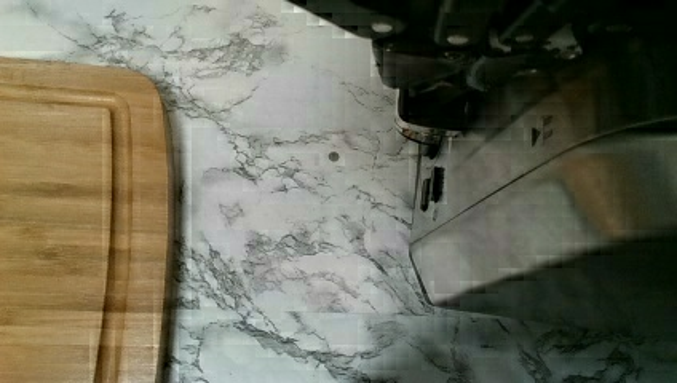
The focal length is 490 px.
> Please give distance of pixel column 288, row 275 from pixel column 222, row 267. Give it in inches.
Looks like 1.3 in.
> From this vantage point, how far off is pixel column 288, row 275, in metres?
0.258 m or so.
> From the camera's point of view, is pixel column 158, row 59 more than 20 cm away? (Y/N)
Y
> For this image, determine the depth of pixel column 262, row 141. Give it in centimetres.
Somewhere near 27.7 cm.
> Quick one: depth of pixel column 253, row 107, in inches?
Around 11.1 in.
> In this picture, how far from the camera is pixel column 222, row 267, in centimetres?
Around 25.4 cm.
